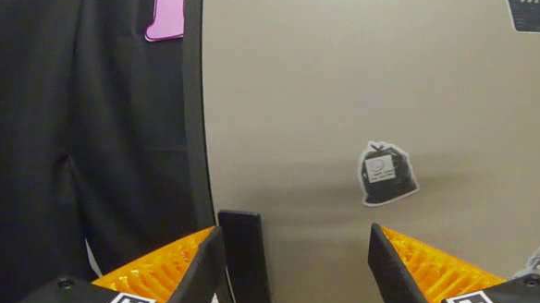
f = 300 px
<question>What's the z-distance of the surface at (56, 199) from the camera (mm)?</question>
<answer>786 mm.</answer>
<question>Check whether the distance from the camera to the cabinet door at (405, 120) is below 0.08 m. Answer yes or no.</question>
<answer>No.</answer>
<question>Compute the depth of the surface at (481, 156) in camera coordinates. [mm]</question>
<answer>176 mm.</answer>
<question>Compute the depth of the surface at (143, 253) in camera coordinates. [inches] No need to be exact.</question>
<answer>33 in.</answer>
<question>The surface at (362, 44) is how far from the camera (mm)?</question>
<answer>183 mm.</answer>
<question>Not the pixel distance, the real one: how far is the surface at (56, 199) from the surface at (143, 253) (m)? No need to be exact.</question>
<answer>0.35 m.</answer>
